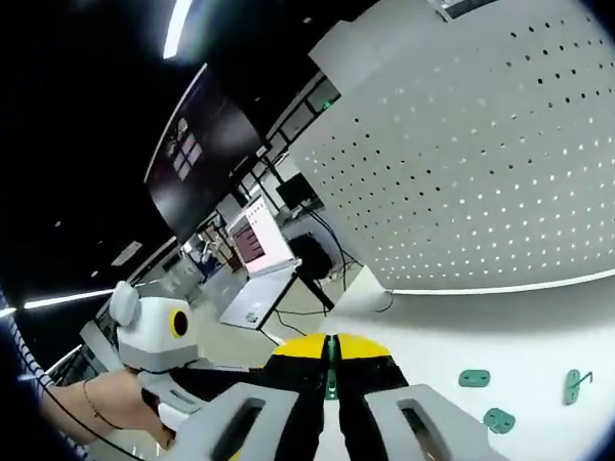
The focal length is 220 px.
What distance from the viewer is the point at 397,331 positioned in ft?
1.126

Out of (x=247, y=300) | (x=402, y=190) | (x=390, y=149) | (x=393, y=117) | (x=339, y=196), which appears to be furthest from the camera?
(x=247, y=300)

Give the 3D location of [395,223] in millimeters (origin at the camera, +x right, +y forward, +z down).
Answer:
(138, 323, -11)

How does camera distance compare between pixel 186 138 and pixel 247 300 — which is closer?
pixel 186 138

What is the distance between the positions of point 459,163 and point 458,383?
0.928 feet

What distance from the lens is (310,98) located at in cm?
353.6

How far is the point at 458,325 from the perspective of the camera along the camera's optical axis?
0.258m

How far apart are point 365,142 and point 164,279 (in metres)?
6.125

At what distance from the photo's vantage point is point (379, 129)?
24.3 centimetres

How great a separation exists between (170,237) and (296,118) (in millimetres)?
4207

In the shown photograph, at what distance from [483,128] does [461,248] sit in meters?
0.177

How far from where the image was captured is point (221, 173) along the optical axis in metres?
0.568

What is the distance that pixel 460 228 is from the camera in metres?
0.243

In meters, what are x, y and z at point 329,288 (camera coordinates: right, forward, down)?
(0.238, 2.336, 0.641)

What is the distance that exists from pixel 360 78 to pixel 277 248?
8.361 feet

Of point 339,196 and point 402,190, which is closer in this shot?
point 402,190

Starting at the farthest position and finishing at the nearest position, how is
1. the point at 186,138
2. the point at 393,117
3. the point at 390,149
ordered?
1. the point at 186,138
2. the point at 390,149
3. the point at 393,117

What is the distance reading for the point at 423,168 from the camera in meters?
0.235

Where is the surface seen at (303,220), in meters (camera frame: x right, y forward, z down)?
(-0.045, 2.723, -0.122)

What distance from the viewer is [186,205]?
2.271 feet

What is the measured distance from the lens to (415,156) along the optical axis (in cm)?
23.3

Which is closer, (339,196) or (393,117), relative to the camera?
(393,117)

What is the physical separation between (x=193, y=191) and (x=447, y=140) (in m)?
0.705
